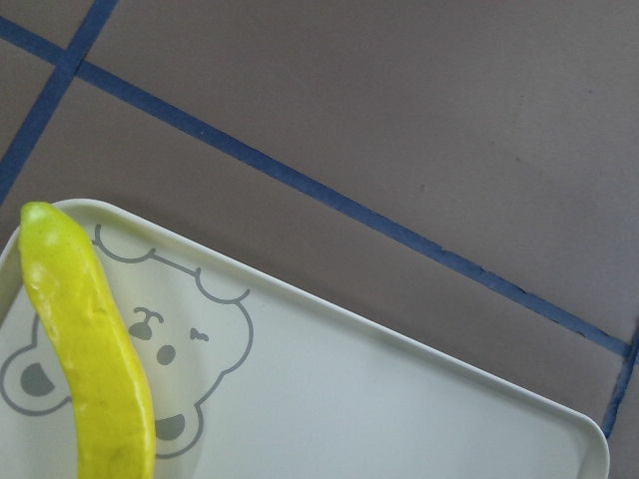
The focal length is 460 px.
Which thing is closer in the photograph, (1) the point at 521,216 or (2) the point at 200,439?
(2) the point at 200,439

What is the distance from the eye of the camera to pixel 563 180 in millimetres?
316

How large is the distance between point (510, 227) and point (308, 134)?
14.6 cm

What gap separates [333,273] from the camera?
0.272 m

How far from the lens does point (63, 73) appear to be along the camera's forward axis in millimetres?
239

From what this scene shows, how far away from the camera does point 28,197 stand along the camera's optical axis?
233 mm

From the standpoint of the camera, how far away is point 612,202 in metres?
0.326

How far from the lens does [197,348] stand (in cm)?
25.0

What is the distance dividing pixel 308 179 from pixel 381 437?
159 millimetres

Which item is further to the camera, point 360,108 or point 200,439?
point 360,108

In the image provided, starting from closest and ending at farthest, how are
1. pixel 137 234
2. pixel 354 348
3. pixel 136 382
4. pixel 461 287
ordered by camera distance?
pixel 136 382 < pixel 137 234 < pixel 354 348 < pixel 461 287

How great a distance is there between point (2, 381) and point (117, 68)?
0.169 meters

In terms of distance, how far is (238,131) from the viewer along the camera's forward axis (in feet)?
0.856

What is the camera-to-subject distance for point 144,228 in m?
0.240

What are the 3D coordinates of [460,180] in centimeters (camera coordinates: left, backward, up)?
(-9.0, -29.6, 4.0)

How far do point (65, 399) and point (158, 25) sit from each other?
20.2 centimetres

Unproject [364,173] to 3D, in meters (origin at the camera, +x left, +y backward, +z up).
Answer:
(-0.027, -0.279, 0.042)

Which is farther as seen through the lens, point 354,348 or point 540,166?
point 540,166

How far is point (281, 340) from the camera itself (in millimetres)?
262

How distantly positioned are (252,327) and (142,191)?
9.4 cm

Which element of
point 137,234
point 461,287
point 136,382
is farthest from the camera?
point 461,287

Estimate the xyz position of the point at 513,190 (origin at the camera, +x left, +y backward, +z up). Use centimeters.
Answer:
(-12.7, -30.6, 3.4)

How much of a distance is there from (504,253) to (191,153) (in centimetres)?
20.5
